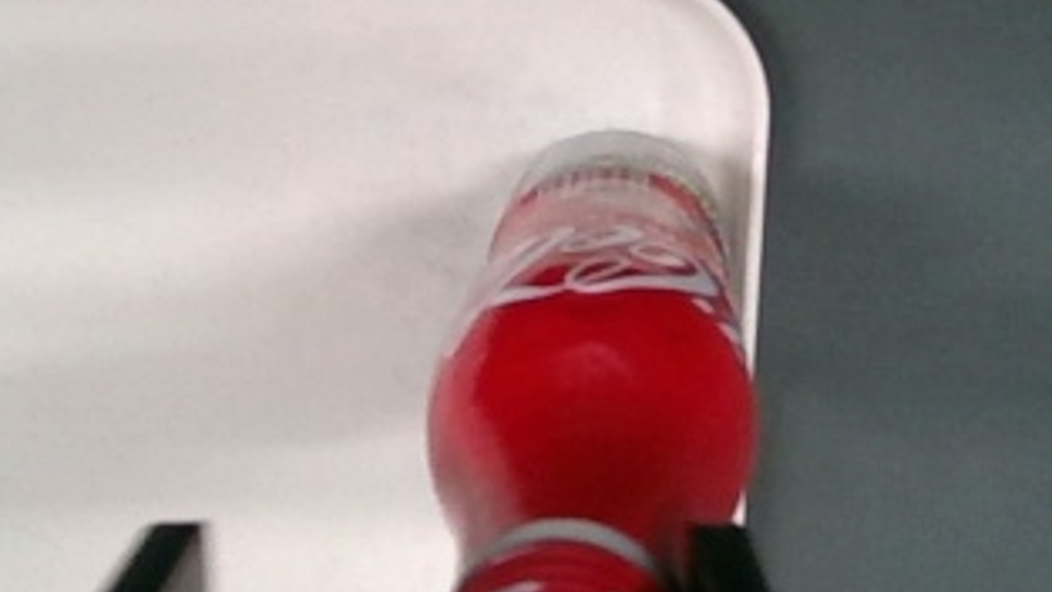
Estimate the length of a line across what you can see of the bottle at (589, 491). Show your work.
Real size ~ 4.2 cm
Endpoints: (438, 491), (741, 491)
Size in the image = 741 - 438 = 303 px
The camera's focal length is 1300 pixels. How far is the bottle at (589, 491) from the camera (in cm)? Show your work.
Depth = focal length * real size / size in the image = 1300 * 4.2 / 303 = 18.0 cm
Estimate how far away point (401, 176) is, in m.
0.31
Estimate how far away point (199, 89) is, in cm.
30.9
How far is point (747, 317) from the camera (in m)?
0.31
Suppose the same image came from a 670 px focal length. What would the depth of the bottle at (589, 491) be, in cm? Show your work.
Depth = focal length * real size / size in the image = 670 * 4.2 / 303 = 9.3 cm
